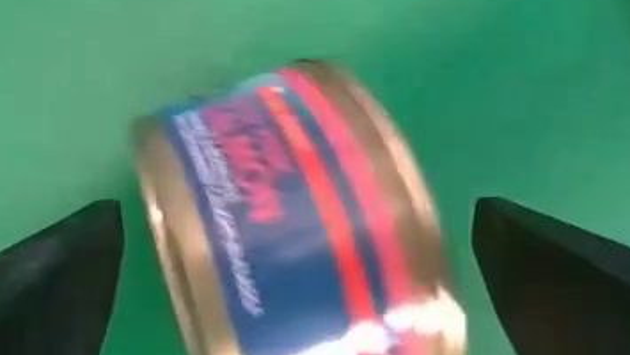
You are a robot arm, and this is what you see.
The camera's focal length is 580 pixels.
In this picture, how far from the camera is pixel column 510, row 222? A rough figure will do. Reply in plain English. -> Relative to the camera, pixel column 510, row 222 sits at a depth of 0.10 meters.
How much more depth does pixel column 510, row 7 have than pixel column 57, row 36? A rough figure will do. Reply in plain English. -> The camera's distance to pixel column 510, row 7 is greater than its distance to pixel column 57, row 36 by 0.07 meters.
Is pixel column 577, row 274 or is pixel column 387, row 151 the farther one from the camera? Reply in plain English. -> Comparing pixel column 577, row 274 with pixel column 387, row 151, the object at greater depth is pixel column 387, row 151.
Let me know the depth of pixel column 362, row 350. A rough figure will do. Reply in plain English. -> As far as I can tell, pixel column 362, row 350 is 0.10 meters from the camera.
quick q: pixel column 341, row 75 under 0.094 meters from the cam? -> no
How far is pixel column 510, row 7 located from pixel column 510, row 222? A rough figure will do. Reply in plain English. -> Between pixel column 510, row 7 and pixel column 510, row 222, the distance is 0.16 meters.
